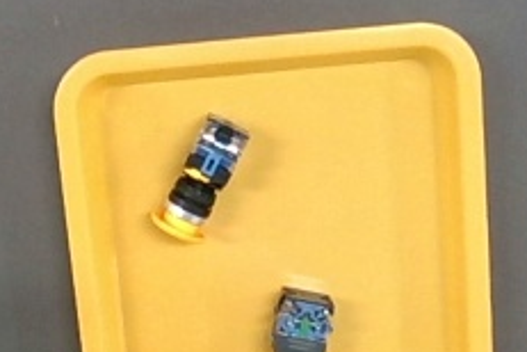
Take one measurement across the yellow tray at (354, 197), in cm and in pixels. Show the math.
Physical size ≈ 26.6 cm
Opposite edges: (79, 304), (488, 268)
Apparent size = sqrt((488 - 79)^2 + (304 - 268)^2) = 411 px
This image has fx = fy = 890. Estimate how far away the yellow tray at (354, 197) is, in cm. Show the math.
Depth = focal length * physical size / apparent size = 890 * 26.6 / 411 = 57.6 cm
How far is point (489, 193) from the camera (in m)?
0.581
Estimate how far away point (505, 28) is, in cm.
56.4
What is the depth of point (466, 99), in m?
0.547
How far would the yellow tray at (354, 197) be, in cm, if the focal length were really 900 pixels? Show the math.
Depth = focal length * physical size / apparent size = 900 * 26.6 / 411 = 58.2 cm
